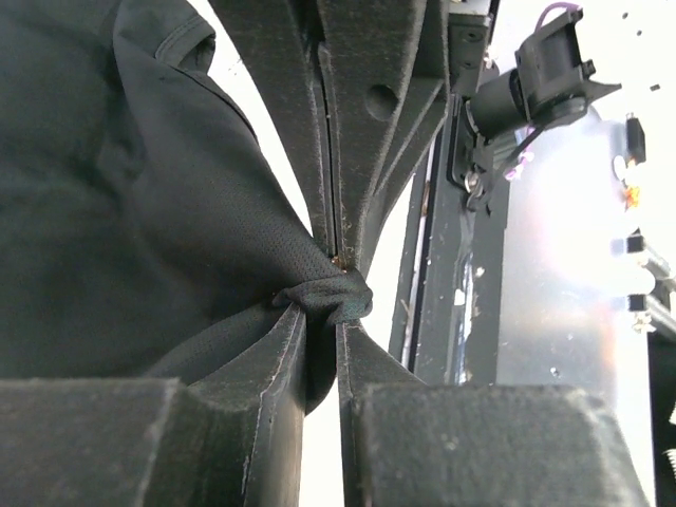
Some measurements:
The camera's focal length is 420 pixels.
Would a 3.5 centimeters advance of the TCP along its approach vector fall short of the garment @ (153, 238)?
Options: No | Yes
Yes
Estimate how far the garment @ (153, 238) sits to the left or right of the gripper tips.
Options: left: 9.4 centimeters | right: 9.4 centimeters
left: 9.4 centimeters
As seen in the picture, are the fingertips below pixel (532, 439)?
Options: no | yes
no
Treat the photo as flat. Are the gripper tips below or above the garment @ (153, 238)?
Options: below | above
below
